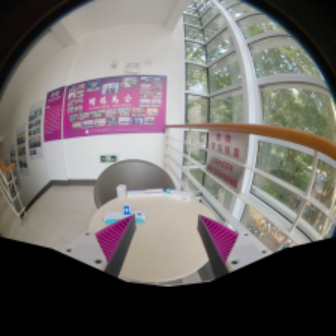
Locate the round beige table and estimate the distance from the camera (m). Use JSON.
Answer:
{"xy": [165, 248], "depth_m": 0.407}

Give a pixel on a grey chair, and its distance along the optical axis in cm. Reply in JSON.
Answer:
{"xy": [132, 180], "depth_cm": 137.2}

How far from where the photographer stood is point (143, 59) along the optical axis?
1.903m

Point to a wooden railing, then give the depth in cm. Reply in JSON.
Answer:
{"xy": [255, 130], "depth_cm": 42.5}

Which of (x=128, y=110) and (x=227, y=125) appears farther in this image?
(x=128, y=110)

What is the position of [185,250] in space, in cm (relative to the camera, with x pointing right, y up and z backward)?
(6.0, -29.5, -39.2)

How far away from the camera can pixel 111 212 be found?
21.56 inches

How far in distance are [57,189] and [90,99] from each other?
207.8 cm

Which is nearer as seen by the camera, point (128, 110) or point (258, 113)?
point (258, 113)

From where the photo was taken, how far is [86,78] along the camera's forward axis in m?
1.751

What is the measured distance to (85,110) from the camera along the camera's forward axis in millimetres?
2000

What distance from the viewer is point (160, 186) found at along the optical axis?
1.372 meters

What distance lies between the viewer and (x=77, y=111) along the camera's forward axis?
77.15 inches

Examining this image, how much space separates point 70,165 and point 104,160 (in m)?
0.845

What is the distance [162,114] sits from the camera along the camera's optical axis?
7.904 feet

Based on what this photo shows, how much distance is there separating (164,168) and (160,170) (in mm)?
1305

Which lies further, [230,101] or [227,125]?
[230,101]

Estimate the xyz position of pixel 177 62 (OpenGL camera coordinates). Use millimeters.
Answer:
(200, 2202, -2072)

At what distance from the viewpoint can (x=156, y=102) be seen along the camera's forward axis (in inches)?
90.73

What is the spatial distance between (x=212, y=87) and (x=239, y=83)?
94.0 centimetres
